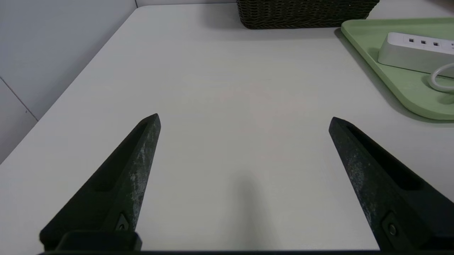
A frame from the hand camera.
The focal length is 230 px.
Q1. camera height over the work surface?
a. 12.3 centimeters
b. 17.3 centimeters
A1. b

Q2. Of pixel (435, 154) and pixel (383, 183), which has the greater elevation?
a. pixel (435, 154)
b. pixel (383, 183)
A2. b

